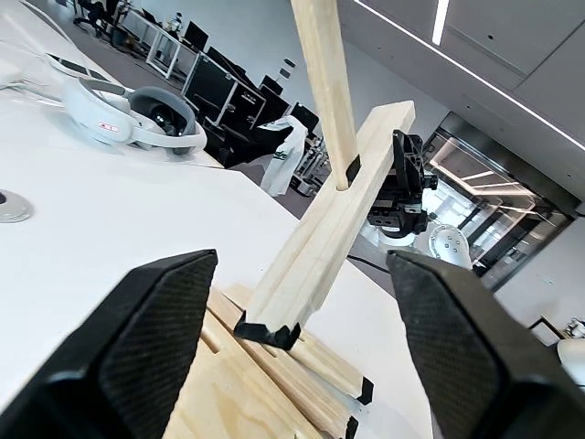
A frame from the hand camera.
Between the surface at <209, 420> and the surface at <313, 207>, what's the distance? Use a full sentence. The distance separating the surface at <209, 420> and the surface at <313, 207> is roughly 7.2 in.
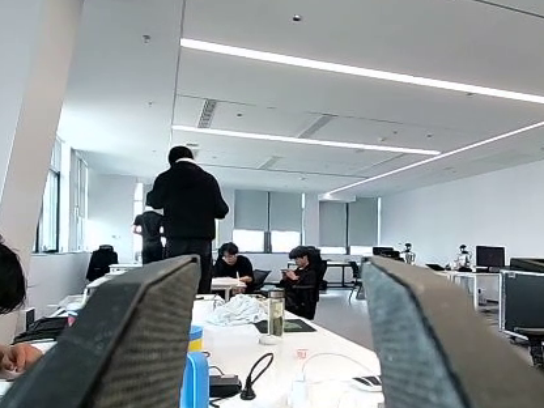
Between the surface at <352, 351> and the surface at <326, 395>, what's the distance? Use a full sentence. The distance separating the surface at <352, 351> and the surface at <326, 395> is roughly 16.5 in.
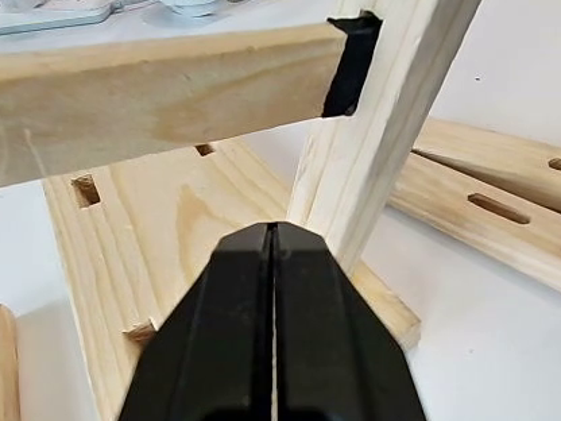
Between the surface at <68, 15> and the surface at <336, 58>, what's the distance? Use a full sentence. The distance separating the surface at <68, 15> and the surface at <336, 58> is roughly 24.7 in.
